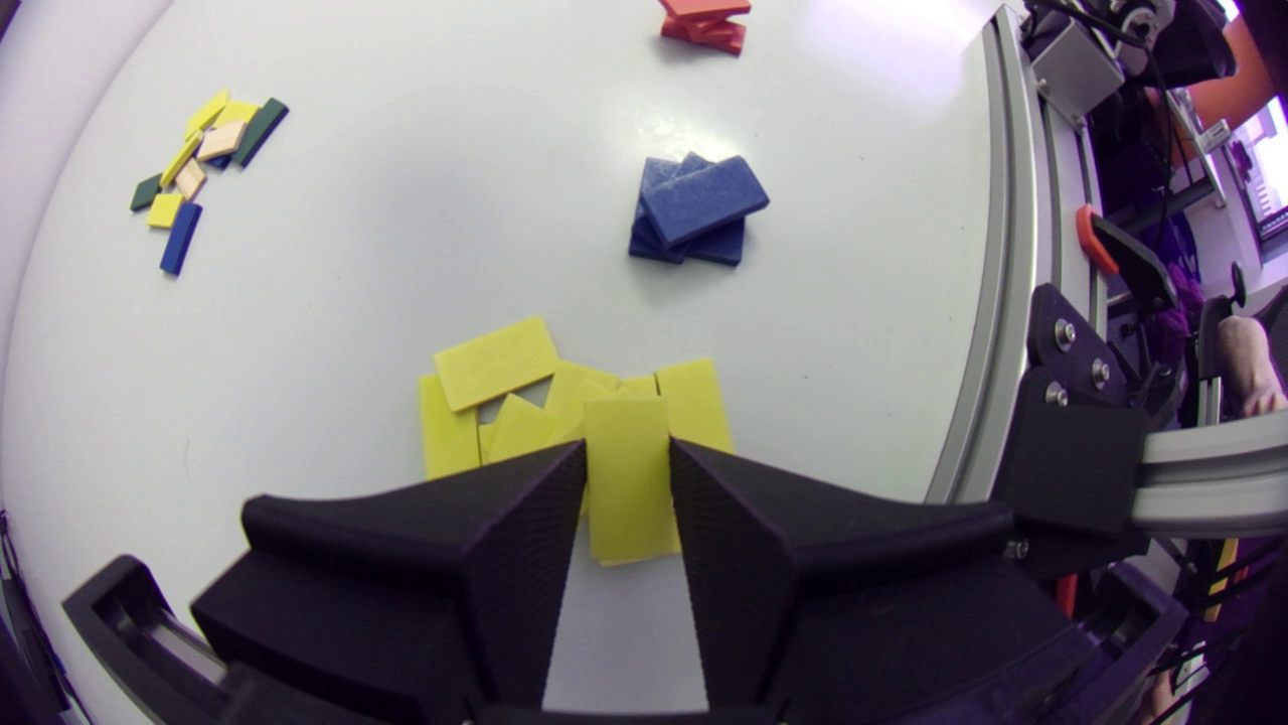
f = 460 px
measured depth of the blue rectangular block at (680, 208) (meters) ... 0.153
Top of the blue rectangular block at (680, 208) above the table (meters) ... 0.022
